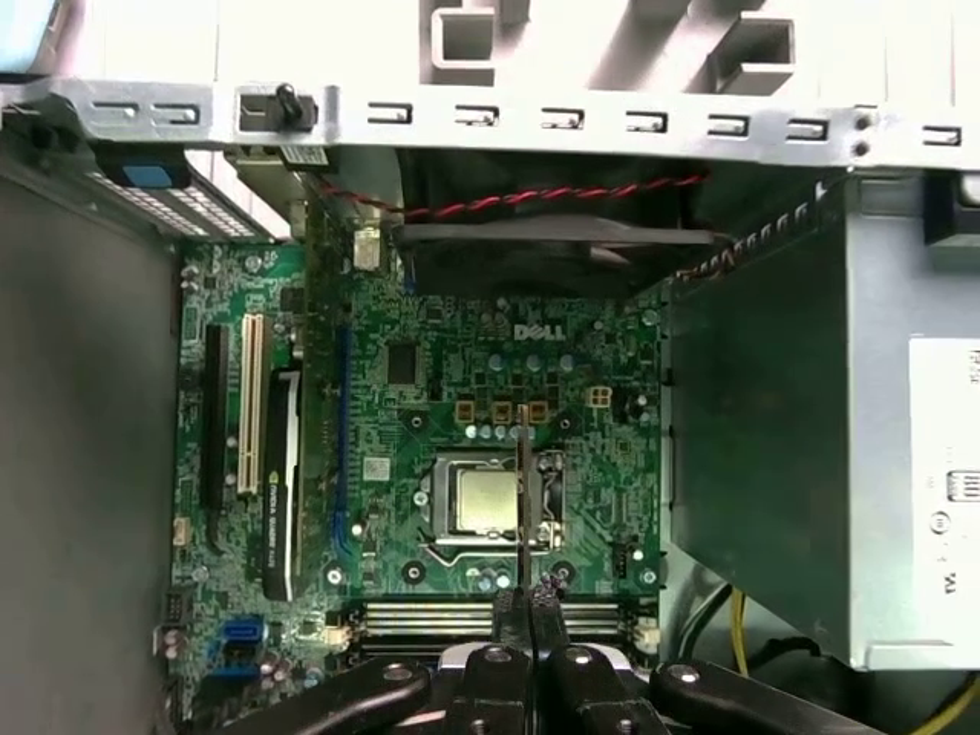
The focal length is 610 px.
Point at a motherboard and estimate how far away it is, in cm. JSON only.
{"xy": [345, 498], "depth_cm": 30.0}
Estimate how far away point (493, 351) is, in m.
0.31
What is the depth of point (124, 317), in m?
0.26
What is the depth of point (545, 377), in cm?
31.1
